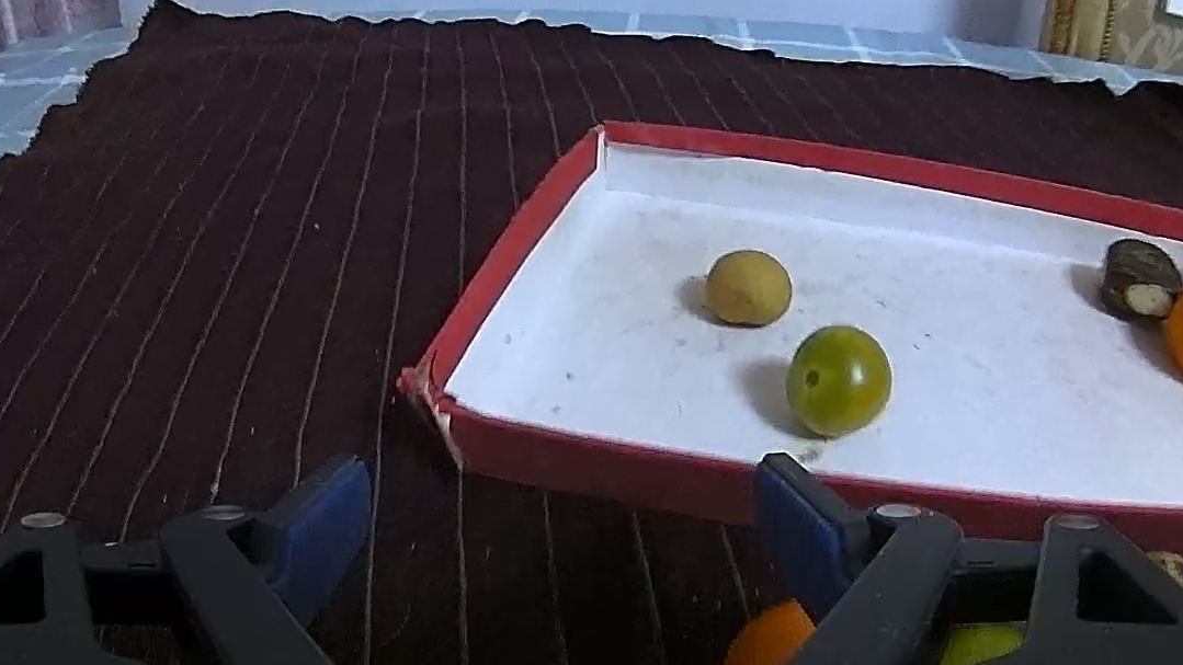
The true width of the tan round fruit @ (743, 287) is three centimetres.
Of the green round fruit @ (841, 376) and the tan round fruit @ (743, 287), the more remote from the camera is the tan round fruit.
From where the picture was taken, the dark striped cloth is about thirty-one centimetres away.
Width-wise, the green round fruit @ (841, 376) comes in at three centimetres.
